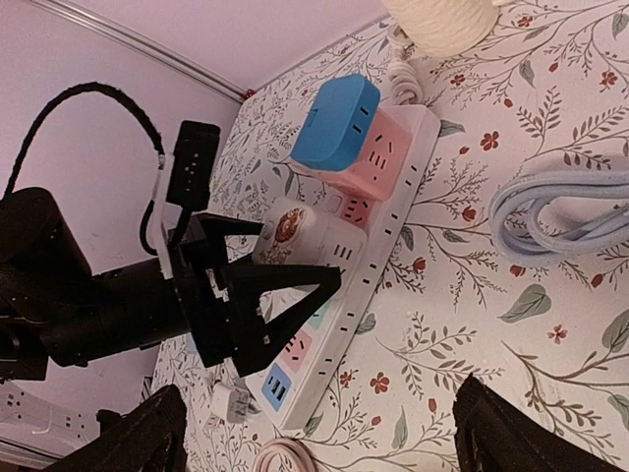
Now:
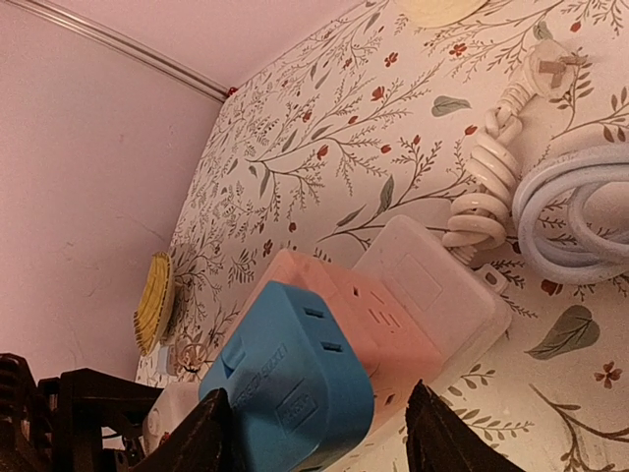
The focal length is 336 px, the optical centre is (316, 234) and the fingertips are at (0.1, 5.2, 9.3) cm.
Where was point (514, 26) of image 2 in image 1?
[504, 62]
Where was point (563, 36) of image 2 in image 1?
[542, 75]
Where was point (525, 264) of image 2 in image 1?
[499, 253]
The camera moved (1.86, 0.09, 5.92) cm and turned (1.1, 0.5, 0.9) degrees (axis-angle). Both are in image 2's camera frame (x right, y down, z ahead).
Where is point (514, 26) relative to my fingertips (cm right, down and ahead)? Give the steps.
Same point in image 1: (504, 62)
Lens distortion: too large to triangulate
Estimated depth ~ 17.3 cm
Right of the camera ~ 13.7 cm
Down from the camera ~ -14.4 cm
From the fingertips = (right, down, depth) - fingertips = (13.7, -14.4, 17.3) - (0.1, 5.2, 9.3) = (13.6, -19.6, 8.0) cm
Between the fingers? no
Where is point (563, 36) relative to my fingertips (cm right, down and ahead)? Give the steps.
Same point in image 1: (542, 75)
Lens distortion: too large to triangulate
Estimated depth ~ 14.2 cm
Right of the camera ~ 15.2 cm
Down from the camera ~ -12.2 cm
From the fingertips = (right, down, depth) - fingertips = (15.2, -12.2, 14.2) - (0.1, 5.2, 9.3) = (15.1, -17.4, 4.9) cm
Between the fingers? no
